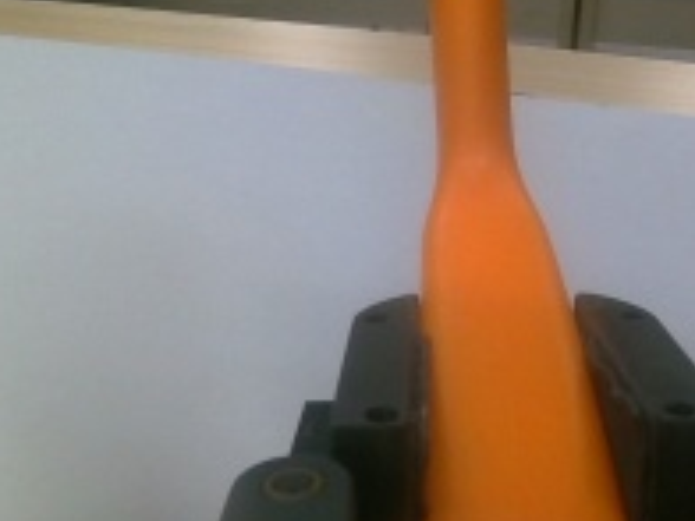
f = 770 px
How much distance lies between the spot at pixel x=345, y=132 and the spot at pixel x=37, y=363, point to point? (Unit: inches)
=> 6.0 in
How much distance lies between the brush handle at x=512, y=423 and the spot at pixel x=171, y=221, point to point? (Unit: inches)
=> 8.4 in
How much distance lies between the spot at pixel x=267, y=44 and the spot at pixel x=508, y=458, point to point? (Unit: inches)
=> 15.8 in
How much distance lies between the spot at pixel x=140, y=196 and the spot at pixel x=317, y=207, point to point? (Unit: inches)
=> 2.7 in
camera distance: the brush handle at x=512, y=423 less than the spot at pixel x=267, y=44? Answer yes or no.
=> Yes
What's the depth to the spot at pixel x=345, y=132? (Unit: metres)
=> 0.324 m
